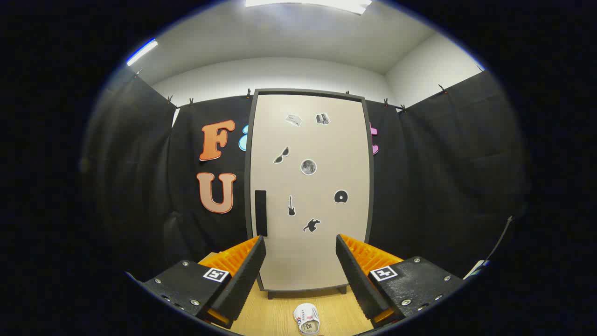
Q: Quick one: depth of the handle at x=261, y=213? Report lengths in centimeters. A rough figure will do.
A: 38cm
Q: Give a pixel on the shut cabinet, and its distance along the optical axis in centimeters.
A: x=309, y=190, 40cm
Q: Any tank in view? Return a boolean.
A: false
